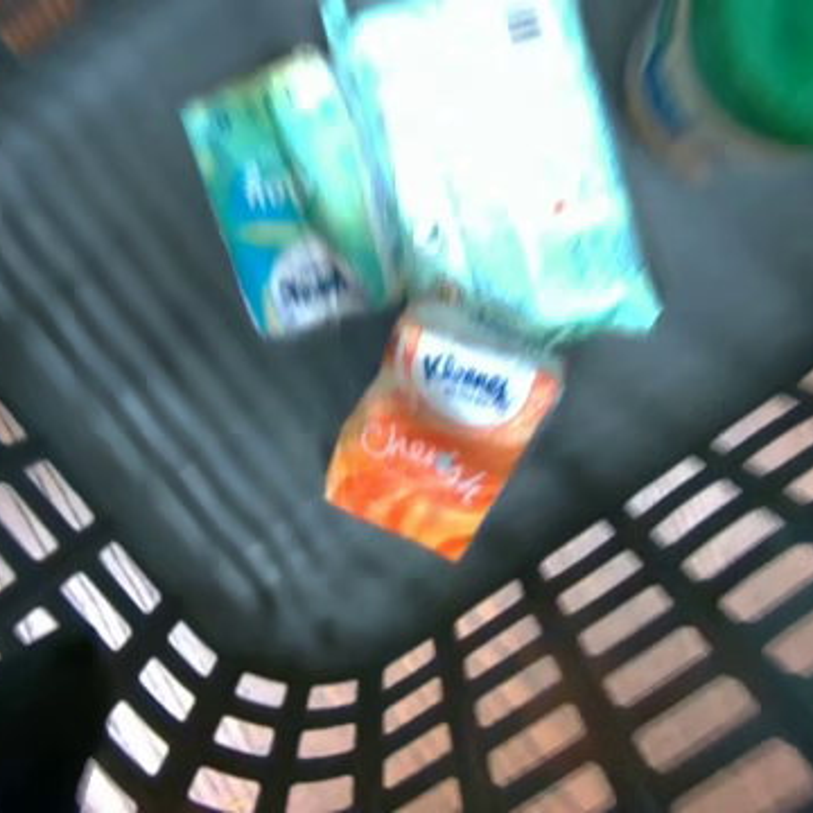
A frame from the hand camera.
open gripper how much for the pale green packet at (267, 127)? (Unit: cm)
4.9 cm
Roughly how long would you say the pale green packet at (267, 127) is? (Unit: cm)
7.7 cm
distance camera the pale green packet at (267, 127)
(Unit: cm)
22.1 cm
